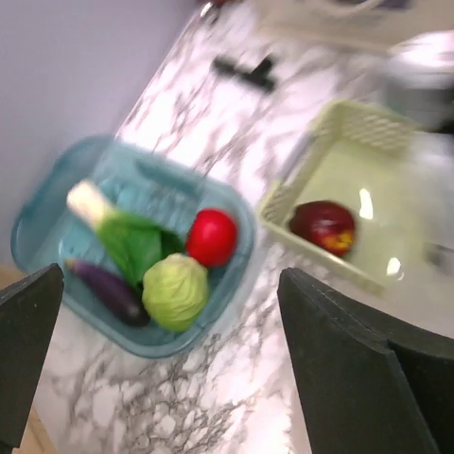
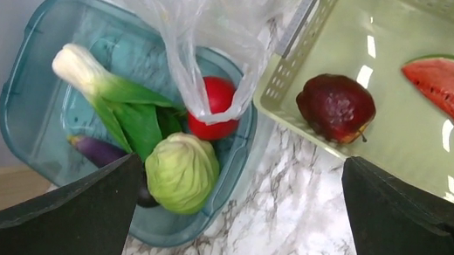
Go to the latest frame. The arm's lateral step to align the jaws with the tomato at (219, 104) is 4.0 cm to the left.
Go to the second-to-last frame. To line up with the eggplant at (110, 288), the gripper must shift left.
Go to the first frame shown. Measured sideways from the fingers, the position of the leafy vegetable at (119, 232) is 9.3 cm to the left.
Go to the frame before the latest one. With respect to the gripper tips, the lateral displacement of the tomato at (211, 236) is 3.7 cm to the right.
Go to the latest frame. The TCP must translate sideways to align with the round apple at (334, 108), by 9.0 cm to the right.
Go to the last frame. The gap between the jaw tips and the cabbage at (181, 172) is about 25.7 cm.
